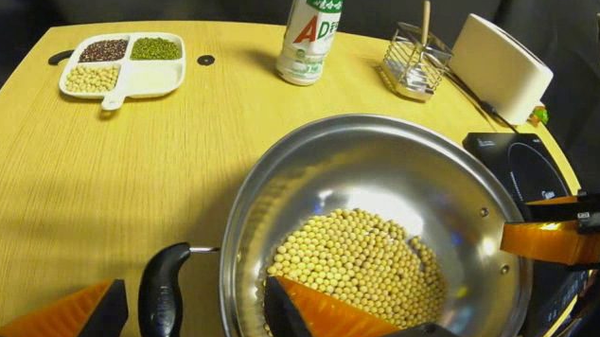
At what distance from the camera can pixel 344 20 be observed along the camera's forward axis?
66.1 centimetres

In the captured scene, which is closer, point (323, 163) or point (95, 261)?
point (95, 261)

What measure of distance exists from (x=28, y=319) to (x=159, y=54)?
38.7 centimetres

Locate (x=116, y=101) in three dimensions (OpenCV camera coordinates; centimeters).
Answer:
(-19.0, -8.1, 27.0)

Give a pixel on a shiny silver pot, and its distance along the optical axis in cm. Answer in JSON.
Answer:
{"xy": [422, 179], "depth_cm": 28.9}

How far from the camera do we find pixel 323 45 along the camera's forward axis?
364 millimetres

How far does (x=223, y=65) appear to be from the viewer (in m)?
0.398

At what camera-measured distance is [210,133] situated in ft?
0.998

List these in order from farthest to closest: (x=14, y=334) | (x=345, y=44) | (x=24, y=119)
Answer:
(x=345, y=44), (x=24, y=119), (x=14, y=334)

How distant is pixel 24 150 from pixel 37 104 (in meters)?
0.084

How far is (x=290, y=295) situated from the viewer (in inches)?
5.23

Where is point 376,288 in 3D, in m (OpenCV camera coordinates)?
(0.074, 0.114, 0.240)

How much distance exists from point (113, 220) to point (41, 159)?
11.2 centimetres

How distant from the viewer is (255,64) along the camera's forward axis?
421mm

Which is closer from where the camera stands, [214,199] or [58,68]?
[214,199]

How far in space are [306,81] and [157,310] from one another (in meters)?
0.366

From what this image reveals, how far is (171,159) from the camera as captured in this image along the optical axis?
267mm

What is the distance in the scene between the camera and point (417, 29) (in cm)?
45.9
